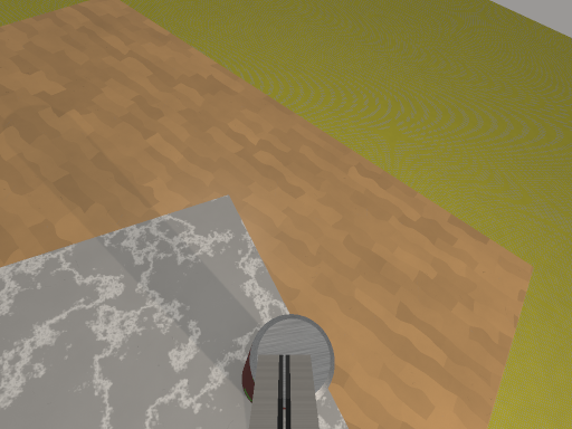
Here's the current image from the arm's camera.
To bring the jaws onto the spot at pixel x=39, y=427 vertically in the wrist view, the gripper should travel 6in down.
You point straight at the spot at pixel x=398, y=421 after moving 4in right and 7in down.
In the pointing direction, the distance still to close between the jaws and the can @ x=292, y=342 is 3in.
